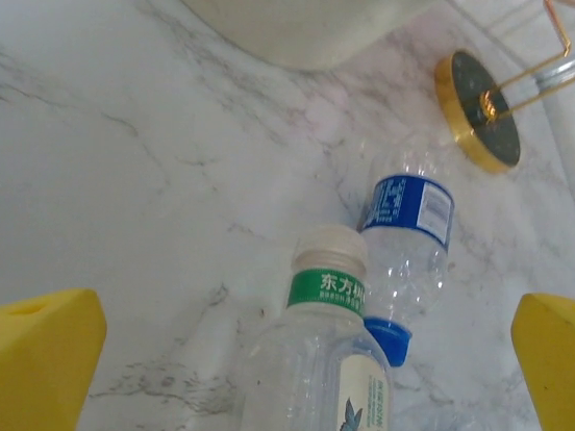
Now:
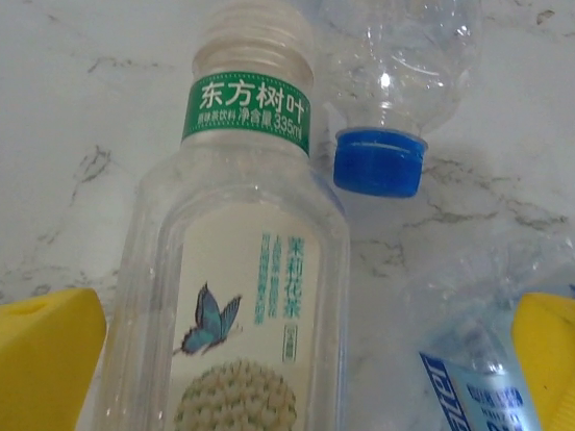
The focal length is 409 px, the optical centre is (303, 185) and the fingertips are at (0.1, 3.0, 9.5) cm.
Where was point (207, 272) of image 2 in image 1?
[349, 391]
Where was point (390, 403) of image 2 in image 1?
out of view
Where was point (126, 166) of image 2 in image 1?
[236, 301]
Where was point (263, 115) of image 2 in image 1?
[355, 302]
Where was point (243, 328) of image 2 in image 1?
[363, 428]
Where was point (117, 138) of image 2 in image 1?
[234, 281]
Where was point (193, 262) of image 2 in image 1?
[344, 384]
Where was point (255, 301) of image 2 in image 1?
[367, 413]
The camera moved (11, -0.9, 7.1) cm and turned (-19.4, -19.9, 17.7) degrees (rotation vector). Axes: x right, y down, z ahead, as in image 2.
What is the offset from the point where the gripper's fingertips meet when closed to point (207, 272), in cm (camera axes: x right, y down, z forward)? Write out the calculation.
Same point in image 1: (349, 391)
Lens distortion: small
With the camera's turn undone = (349, 391) rotated by (19.4, 19.9, -17.7) degrees = (535, 207)
Disparity in x = 535 - 207 = 328 px
Pixels from centre = 535 - 303 = 232 px
Depth = (focal length × move right - pixels from centre × move ahead) / disparity = (409 × 11 - 232 × 7.1) / 328 = (4499 - 1647.2) / 328 = 2851.8 / 328 = 8.7 cm
Right of the camera = (x - centre x) × depth / focal length = (207 - 303) × 8.7 / 409 = -2.0 cm
Down from the camera = (y - centre y) × depth / focal length = (272 - 185) × 8.7 / 409 = 1.9 cm
From the fingertips = (right, down, depth) - fingertips = (-2.0, 1.9, 8.7) - (0.1, 3.0, 9.5) = (-2.1, -1.1, -0.8) cm
Between the fingers? maybe
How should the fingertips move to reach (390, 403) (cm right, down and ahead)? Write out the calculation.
Same point in image 1: out of view, so can't triangulate
Depth ≈ 15.2 cm
Right of the camera = (x - centre x) × depth / focal length = (390 - 303) × 15.2 / 409 = 3.2 cm
Down from the camera = (y - centre y) × depth / focal length = (403 - 185) × 15.2 / 409 = 8.1 cm
From the fingertips = (right, down, depth) - fingertips = (3.2, 8.1, 15.2) - (0.1, 3.0, 9.5) = (3.1, 5.1, 5.7) cm
Between the fingers? no
